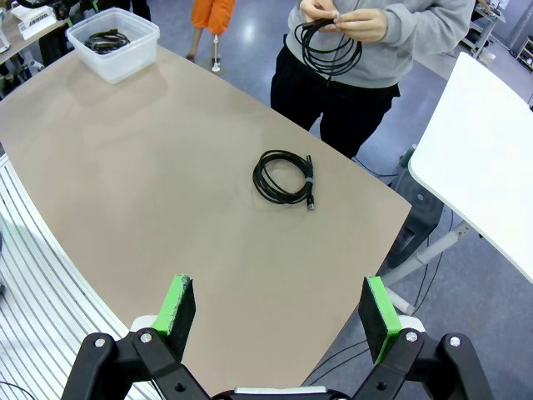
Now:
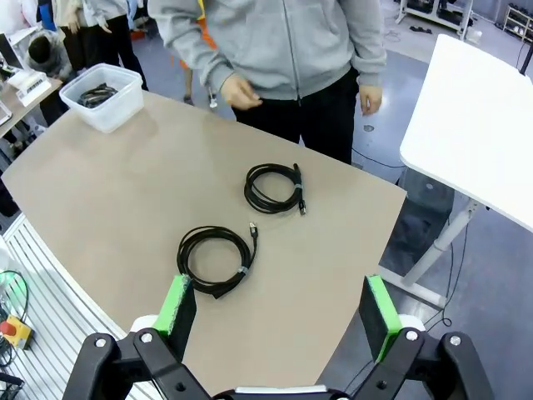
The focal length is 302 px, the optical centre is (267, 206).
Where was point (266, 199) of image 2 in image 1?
[276, 187]
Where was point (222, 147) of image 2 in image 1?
[235, 123]
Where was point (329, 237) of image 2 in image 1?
[333, 239]
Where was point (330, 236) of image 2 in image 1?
[334, 238]
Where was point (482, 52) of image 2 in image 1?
[499, 81]
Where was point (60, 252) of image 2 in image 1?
[44, 207]
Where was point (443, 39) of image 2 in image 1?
[463, 58]
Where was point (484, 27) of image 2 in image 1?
[498, 51]
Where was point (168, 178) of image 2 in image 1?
[173, 145]
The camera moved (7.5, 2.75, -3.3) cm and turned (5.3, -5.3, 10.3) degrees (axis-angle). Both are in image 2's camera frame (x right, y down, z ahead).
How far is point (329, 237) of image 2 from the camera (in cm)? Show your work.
Match in image 1: (333, 239)
Lens distortion: small
With the camera's turn undone = (333, 239) rotated by (-5.3, 5.3, -10.3) degrees = (372, 253)
Shift in x = 372 - 329 = 43 px
Pixels from centre = 372 - 267 = 105 px
Depth = (focal length × move right - pixels from centre × move ahead) / shift = (302 × 7.5 - 105 × (-3.3)) / 43 = (2265 - (-346.5)) / 43 = 2611.5 / 43 = 60.7 cm
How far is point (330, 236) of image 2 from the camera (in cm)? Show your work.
Match in image 1: (334, 238)
Lens distortion: small
With the camera's turn undone = (334, 238) rotated by (-5.3, 5.3, -10.3) degrees = (372, 252)
Shift in x = 372 - 330 = 42 px
Pixels from centre = 372 - 267 = 105 px
Depth = (focal length × move right - pixels from centre × move ahead) / shift = (302 × 7.5 - 105 × (-3.3)) / 42 = (2265 - (-346.5)) / 42 = 2611.5 / 42 = 62.2 cm
